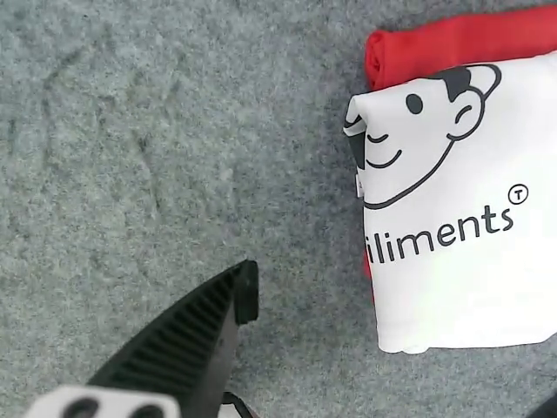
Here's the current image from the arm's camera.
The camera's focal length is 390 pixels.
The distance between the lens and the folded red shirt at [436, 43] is 0.22 meters.
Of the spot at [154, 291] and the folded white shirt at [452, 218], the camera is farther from the spot at [154, 291].
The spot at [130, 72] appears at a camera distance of 0.24 meters.
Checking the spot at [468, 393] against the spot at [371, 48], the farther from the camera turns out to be the spot at [468, 393].
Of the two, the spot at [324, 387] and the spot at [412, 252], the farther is the spot at [324, 387].
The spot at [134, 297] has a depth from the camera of 0.26 meters.
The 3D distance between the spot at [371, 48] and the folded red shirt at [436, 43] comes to 0.04 meters.
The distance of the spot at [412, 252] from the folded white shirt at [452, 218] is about 0.03 meters.
